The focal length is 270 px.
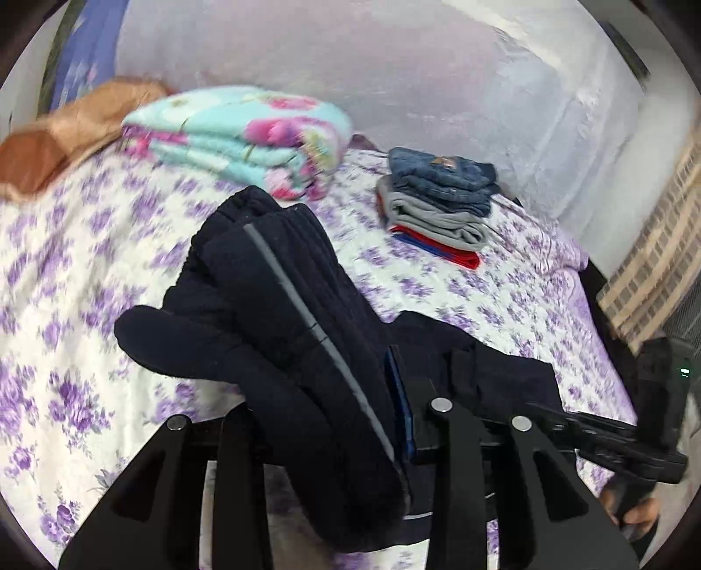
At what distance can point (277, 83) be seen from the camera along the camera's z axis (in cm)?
58.0

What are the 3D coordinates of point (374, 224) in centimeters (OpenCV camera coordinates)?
(4.7, -11.6, 47.8)

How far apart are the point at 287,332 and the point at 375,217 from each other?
451 millimetres

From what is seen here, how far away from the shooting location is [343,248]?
0.377 metres

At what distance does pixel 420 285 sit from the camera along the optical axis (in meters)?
0.396

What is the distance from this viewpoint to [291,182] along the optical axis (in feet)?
1.298

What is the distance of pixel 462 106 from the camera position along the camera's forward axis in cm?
60.0

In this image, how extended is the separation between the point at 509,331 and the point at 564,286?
1.934ft

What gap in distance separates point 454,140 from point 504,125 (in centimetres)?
17.5

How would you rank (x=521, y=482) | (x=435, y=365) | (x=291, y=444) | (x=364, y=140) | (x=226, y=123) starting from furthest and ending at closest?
(x=364, y=140) > (x=226, y=123) > (x=435, y=365) > (x=291, y=444) > (x=521, y=482)

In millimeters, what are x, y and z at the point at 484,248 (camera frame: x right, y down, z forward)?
(360, -106, 643)

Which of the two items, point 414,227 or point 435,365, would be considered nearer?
point 435,365

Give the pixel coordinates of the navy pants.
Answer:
(285, 316)

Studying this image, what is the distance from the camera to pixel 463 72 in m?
0.530

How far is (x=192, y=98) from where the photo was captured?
0.378 metres

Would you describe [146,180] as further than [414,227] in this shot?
No

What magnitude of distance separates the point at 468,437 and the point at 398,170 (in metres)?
0.449

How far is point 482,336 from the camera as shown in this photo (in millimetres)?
362
